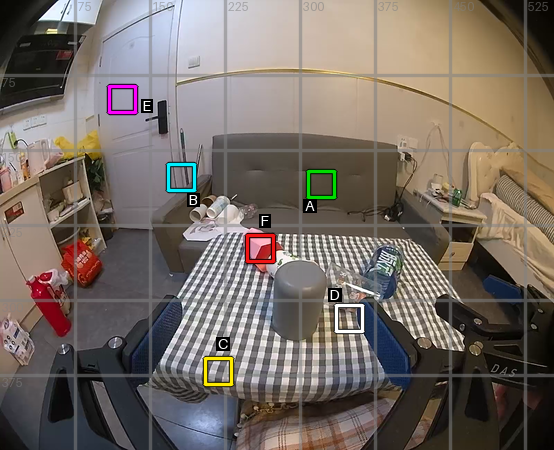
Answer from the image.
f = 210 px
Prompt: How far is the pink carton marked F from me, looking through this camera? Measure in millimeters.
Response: 395mm.

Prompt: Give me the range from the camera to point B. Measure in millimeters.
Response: 1402mm.

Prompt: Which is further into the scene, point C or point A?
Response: Point A.

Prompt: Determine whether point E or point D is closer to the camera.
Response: Point D.

